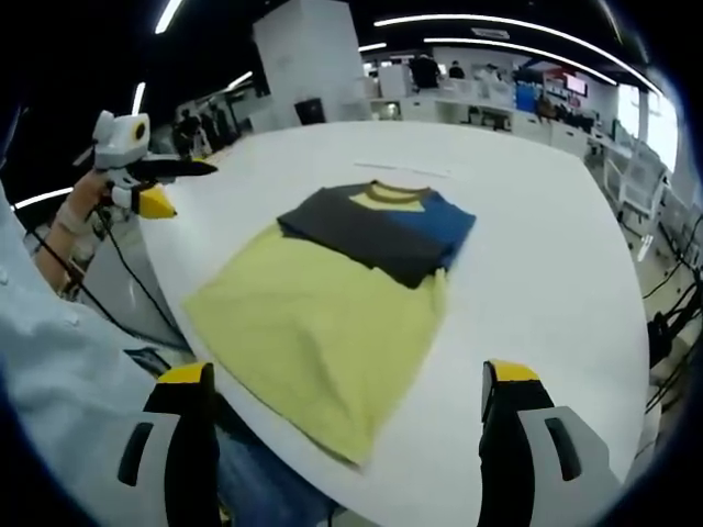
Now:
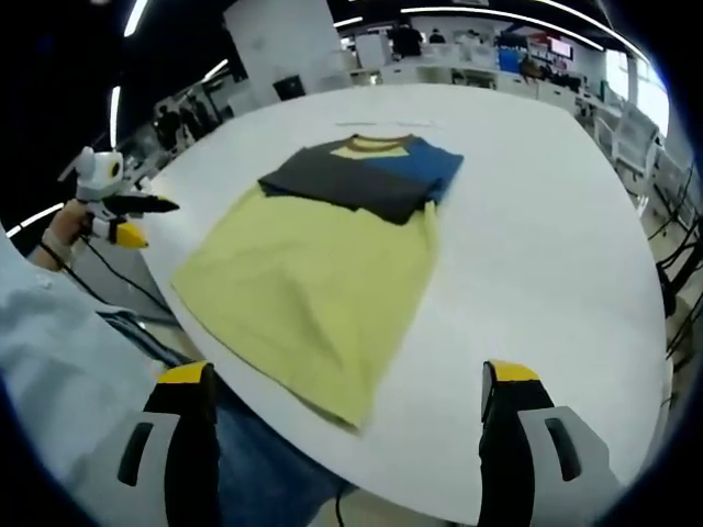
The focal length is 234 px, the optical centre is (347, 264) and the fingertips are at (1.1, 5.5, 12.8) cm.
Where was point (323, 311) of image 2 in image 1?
[333, 362]
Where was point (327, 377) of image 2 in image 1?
[334, 420]
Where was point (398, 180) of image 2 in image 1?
[413, 240]
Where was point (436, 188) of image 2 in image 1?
[448, 253]
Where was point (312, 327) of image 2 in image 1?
[322, 376]
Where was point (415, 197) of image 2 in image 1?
[428, 262]
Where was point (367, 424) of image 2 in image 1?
[369, 463]
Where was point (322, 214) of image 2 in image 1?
[338, 267]
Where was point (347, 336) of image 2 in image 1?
[354, 386]
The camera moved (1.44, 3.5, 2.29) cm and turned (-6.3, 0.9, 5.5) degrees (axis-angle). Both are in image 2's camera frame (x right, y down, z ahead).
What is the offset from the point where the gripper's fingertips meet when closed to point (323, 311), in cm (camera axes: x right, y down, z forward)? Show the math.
In image 1: (333, 362)
Lens distortion: too large to triangulate
Estimated depth ≈ 19.8 cm
Right of the camera = (x − centre x) × depth ÷ focal length = (323 − 347) × 19.8 ÷ 234 = -2.0 cm
Down from the camera = (y − centre y) × depth ÷ focal length = (311 − 264) × 19.8 ÷ 234 = 4.0 cm
From the fingertips = (right, down, depth) − fingertips = (-2.0, 4.0, 19.8) − (1.1, 5.5, 12.8) = (-3.1, -1.5, 7.0) cm
If I closed now, would that point be between the fingertips? no
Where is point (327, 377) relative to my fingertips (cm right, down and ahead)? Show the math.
In image 1: (334, 420)
Lens distortion: too large to triangulate
Estimated depth ≈ 16.5 cm
Right of the camera ≈ -1.5 cm
Down from the camera ≈ 8.7 cm
From the fingertips = (right, down, depth) − fingertips = (-1.5, 8.7, 16.5) − (1.1, 5.5, 12.8) = (-2.6, 3.2, 3.7) cm
If I closed now, would that point be between the fingertips? no
